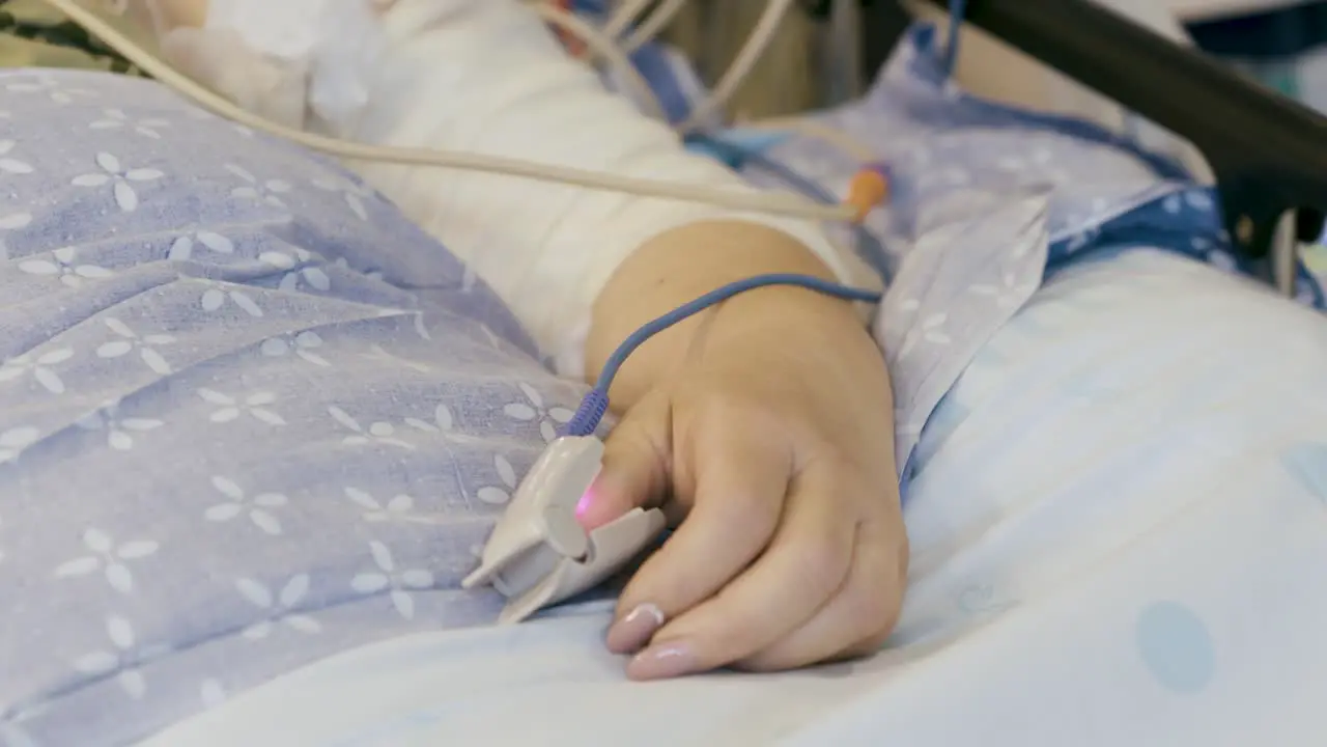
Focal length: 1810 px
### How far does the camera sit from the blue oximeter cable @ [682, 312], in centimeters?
Approximately 55.7 centimeters.

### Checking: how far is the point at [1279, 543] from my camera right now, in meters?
About 0.496 meters.

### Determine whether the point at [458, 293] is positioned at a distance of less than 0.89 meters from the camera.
yes

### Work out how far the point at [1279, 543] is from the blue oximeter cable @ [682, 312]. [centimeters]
It comes to 18.6 centimeters.

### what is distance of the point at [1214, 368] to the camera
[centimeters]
Roughly 55.5 centimeters.

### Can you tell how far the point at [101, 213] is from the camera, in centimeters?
Maybe 54.6 centimeters.

